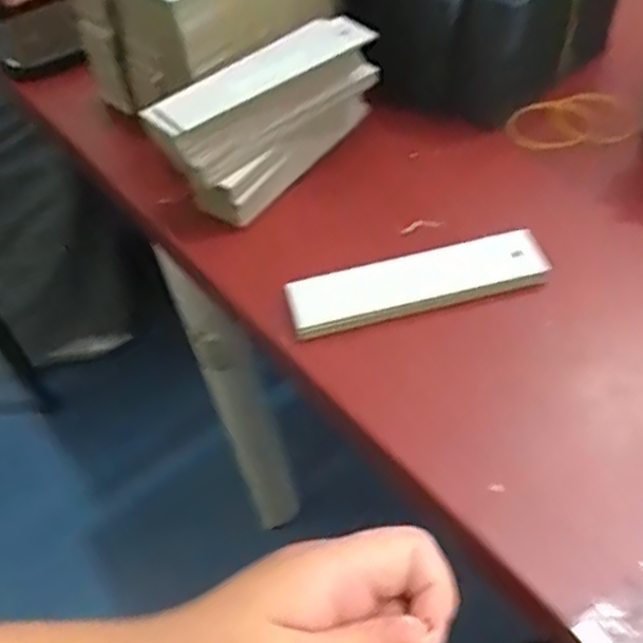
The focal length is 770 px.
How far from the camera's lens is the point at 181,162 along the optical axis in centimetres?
40.2

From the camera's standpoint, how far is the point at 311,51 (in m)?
0.434

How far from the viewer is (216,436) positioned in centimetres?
136.2

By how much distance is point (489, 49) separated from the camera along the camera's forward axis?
45.7 centimetres

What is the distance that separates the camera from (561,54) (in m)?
0.494

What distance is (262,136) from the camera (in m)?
0.423

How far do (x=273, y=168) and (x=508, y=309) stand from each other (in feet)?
0.514

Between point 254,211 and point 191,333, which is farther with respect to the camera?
point 191,333

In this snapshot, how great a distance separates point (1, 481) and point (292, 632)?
4.488ft

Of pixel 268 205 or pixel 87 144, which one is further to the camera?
pixel 87 144

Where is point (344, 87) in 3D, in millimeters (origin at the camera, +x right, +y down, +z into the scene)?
(14, -136, 448)

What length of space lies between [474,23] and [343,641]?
0.353m

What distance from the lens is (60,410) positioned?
4.688ft

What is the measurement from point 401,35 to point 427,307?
0.654 ft

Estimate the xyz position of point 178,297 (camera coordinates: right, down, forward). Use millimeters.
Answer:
(-144, -24, 781)

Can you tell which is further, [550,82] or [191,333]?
[191,333]

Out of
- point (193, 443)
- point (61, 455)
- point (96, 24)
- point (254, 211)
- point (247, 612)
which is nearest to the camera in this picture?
point (247, 612)

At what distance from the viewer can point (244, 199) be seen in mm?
430

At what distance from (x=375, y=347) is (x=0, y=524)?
1296 mm

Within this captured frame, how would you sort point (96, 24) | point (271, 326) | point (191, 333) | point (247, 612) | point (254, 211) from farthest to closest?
point (191, 333) > point (96, 24) > point (254, 211) > point (271, 326) > point (247, 612)

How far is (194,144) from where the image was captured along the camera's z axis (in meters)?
0.395

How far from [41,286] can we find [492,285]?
111.0 cm

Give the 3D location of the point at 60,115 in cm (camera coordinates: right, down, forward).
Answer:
(-19.8, -15.6, 59.3)
